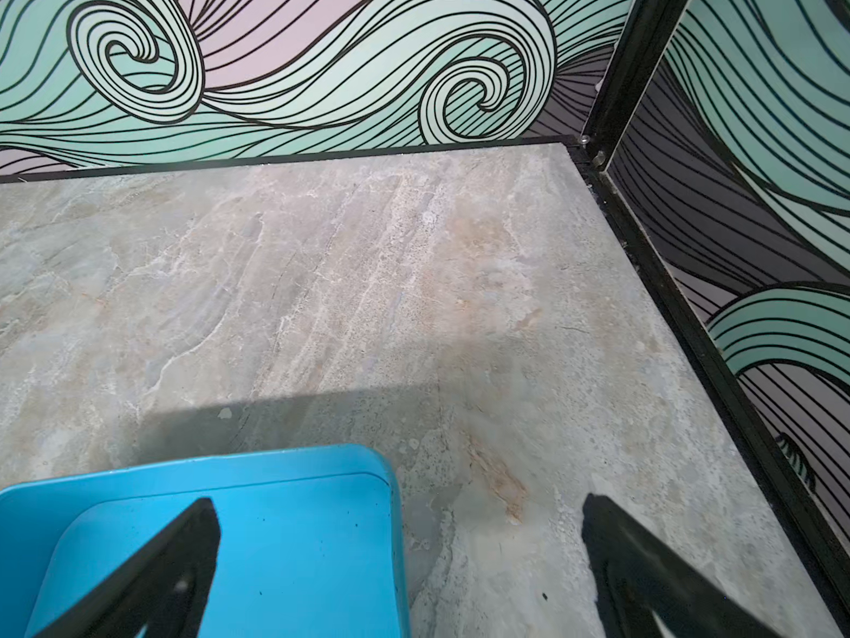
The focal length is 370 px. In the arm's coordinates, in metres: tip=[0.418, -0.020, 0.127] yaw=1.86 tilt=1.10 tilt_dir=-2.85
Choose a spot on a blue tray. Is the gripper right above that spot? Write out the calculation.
Blue tray: pixel (292, 539)
Going straight down, the gripper lands at: (393, 545)
Error right in the picture ≈ -0.053 m
Error up in the picture ≈ 0.008 m
Picture right, in the arm's axes = (cos(yaw), sin(yaw)) = (cos(1.86), sin(1.86)) = (-0.285, 0.958)
Picture up, in the arm's axes = (-sin(yaw), cos(yaw)) = (-0.958, -0.285)
Move = error right · picture right + error up · picture up = -0.053 · (-0.285, 0.958) + 0.008 · (-0.958, -0.285) = (0.007, -0.053) m
Target = tip + move = (0.418, -0.020) + (0.007, -0.053) = (0.425, -0.073) m
Distance to move = √(0.007² + (-0.053)²) = 0.053 m
Lined up (within 0.02 m)? 0.053 ≥ 0.02, so no
